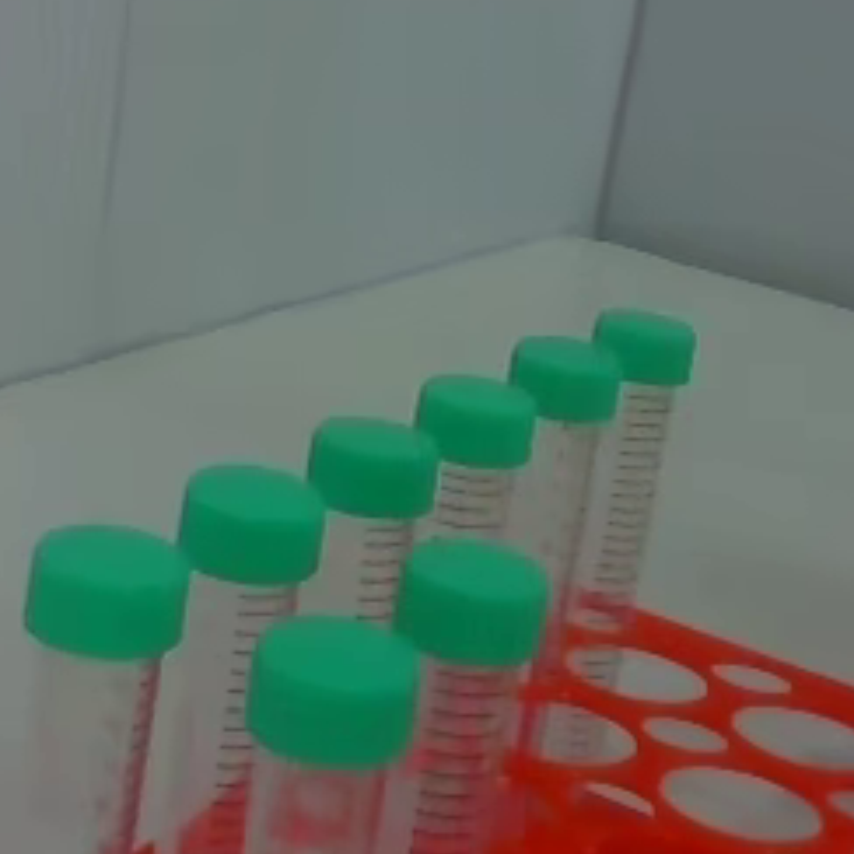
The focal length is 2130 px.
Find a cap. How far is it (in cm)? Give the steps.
Position in the image: (103, 600)
Edge pixels: (28, 582), (184, 602)
Span in pixels = sqrt((184 - 28)^2 + (602 - 582)^2) = 157 px
Physical span: about 2.1 cm
Distance = focal length * physical span / span in pixels = 2130 * 2.1 / 157 = 28.5 cm
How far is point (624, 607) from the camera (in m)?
0.449
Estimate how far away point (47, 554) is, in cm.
28.2
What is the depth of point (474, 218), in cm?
92.0
